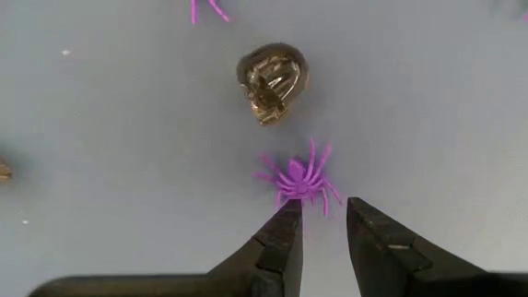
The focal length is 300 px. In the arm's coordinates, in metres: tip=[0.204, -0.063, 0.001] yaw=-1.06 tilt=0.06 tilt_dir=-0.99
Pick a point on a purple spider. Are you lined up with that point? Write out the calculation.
Purple spider: at (299, 180)
Where the gripper would land: (319, 209)
Error right in the image ≈ -0.008 m
Error up in the image ≈ 0.012 m
Image right, in the arm's axes = (cos(yaw), sin(yaw)) = (cos(-1.06), sin(-1.06)) = (0.489, -0.872)
Image up, in the arm's axes = (-sin(yaw), cos(yaw)) = (0.872, 0.489)
Move = error right × image right + error up × image up = -0.008 × (0.489, -0.872) + 0.012 × (0.872, 0.489) = (0.007, 0.013) m
Goal = tip + move = (0.204, -0.063) + (0.007, 0.013) = (0.211, -0.050) m
Length of the move = √(0.007² + 0.013²) = 0.015 m
Lined up (within 0.02 m)? 0.015 < 0.02, so yes
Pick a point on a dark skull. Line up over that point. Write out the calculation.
Dark skull: at (270, 83)
Where the gripper would land: (319, 209)
Error right in the image ≈ -0.017 m
Error up in the image ≈ 0.047 m
Image right, in the arm's axes = (cos(yaw), sin(yaw)) = (cos(-1.06), sin(-1.06)) = (0.489, -0.872)
Image up, in the arm's axes = (-sin(yaw), cos(yaw)) = (0.872, 0.489)
Move = error right × image right + error up × image up = -0.017 × (0.489, -0.872) + 0.047 × (0.872, 0.489) = (0.033, 0.038) m
Goal = tip + move = (0.204, -0.063) + (0.033, 0.038) = (0.237, -0.025) m
Length of the move = √(0.033² + 0.038²) = 0.050 m
Lined up before the move (within 0.02 m)? 0.050 ≥ 0.02, so no
